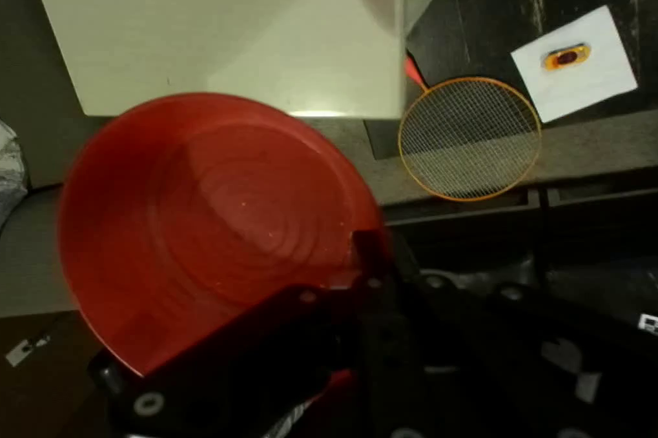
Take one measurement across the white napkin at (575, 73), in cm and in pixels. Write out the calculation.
True size ≈ 16.2 cm
Edges: (558, 28), (588, 105)
Size in the image = √((588 - 558)² + (105 - 28)²) = 83 px
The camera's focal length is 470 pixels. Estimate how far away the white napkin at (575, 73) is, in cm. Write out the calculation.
Distance from the camera = focal length · true size / size in the image = 470 · 16.2 / 83 = 91.7 cm
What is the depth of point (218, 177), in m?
0.20
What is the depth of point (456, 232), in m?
1.40
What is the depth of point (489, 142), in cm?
103.1
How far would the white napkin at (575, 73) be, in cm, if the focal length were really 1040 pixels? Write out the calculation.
Distance from the camera = focal length · true size / size in the image = 1040 · 16.2 / 83 = 203.0 cm
